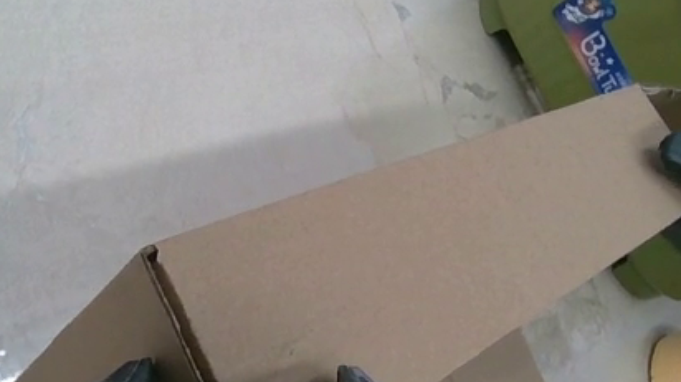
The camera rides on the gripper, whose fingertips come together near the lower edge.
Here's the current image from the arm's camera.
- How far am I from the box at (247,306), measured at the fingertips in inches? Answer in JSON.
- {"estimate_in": 0.6}
